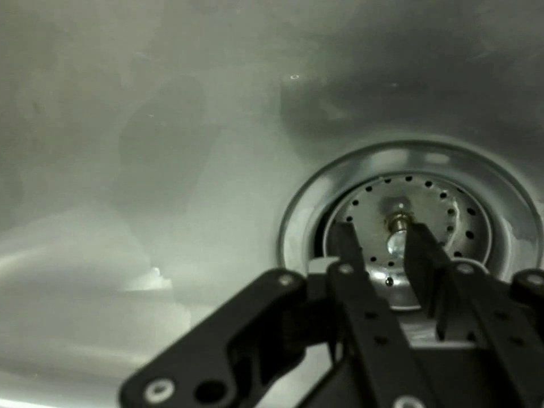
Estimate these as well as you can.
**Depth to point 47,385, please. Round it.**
0.24m.

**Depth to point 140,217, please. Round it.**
0.20m.

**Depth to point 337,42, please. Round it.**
0.15m.

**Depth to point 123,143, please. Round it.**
0.18m.

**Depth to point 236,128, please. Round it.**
0.17m.

